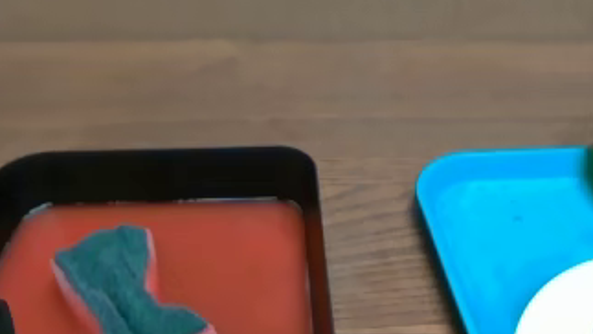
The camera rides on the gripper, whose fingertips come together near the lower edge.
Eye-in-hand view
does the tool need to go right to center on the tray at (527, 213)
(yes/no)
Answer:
Yes
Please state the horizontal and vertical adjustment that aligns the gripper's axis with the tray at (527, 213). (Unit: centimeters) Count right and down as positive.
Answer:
(13.7, 14.2)
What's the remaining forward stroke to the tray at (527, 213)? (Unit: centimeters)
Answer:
23.7
